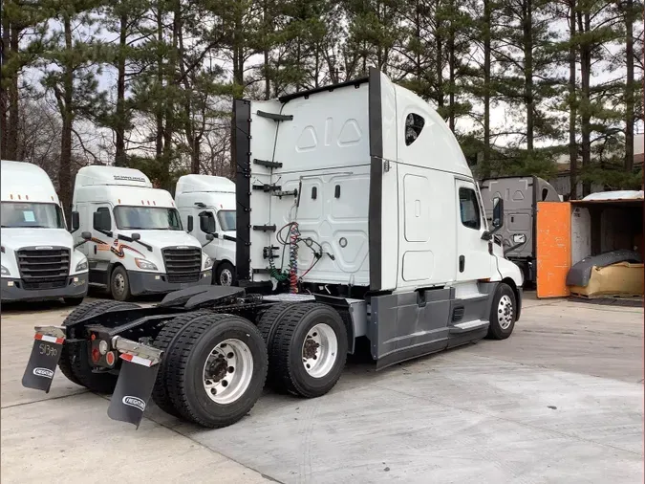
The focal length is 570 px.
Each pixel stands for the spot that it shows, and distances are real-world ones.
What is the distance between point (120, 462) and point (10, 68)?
118 inches

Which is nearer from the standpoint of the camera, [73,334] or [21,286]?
[73,334]

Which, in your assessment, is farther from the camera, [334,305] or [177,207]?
[177,207]

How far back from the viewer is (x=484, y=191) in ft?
52.8

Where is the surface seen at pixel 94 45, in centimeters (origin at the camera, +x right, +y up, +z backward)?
(-648, 557, -1617)

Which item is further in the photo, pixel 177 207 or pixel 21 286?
pixel 177 207

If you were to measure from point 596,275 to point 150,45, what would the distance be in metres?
15.6

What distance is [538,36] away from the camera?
64.2ft

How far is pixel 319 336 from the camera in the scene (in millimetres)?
5727

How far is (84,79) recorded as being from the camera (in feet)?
58.0

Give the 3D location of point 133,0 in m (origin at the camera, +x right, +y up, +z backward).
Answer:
(-6.27, 7.99, -18.88)

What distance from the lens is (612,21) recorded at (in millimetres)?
13766

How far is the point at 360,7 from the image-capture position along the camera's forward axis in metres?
21.5

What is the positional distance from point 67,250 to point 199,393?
27.8 ft

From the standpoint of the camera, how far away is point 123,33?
1898cm

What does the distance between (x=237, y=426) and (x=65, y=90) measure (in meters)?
15.7

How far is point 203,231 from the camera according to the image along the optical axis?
15812 millimetres

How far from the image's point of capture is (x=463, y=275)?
24.1 ft

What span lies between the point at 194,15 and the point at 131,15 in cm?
268

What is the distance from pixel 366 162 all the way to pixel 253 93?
16.4 meters

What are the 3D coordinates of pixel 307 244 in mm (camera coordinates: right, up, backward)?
(-184, -29, -6848)

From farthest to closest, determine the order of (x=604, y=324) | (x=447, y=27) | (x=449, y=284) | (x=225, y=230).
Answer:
1. (x=447, y=27)
2. (x=225, y=230)
3. (x=604, y=324)
4. (x=449, y=284)

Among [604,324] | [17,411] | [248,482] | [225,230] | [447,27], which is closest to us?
[248,482]
